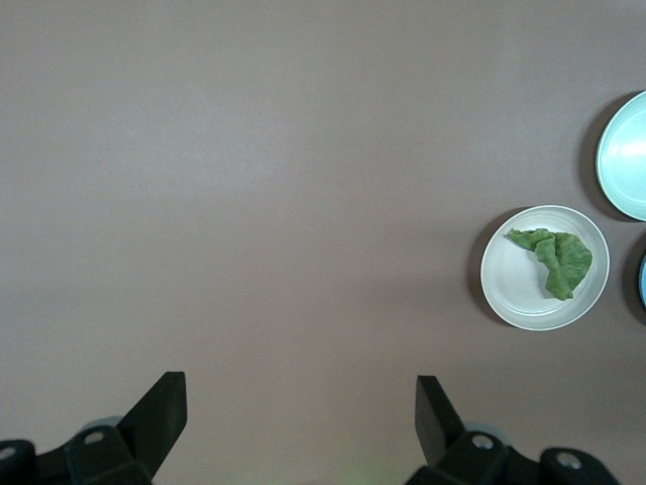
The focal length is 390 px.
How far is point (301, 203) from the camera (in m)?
0.615
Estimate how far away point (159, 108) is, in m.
0.595
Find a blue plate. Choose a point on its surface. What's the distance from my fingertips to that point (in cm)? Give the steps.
Where the fingertips would meet: at (301, 394), depth ≈ 16.4 cm
Blue plate: at (622, 143), depth ≈ 58.6 cm
Ahead = object depth − fingertip depth = 58.6 − 16.4 = 42.2 cm
Right of the fingertips ≈ 45.8 cm
Down from the fingertips ≈ -21.8 cm
Distance = √(ahead² + right² + down²) = √(42.2² + 45.8² + (-21.8)²) = 66.0 cm
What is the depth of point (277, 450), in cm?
68.1
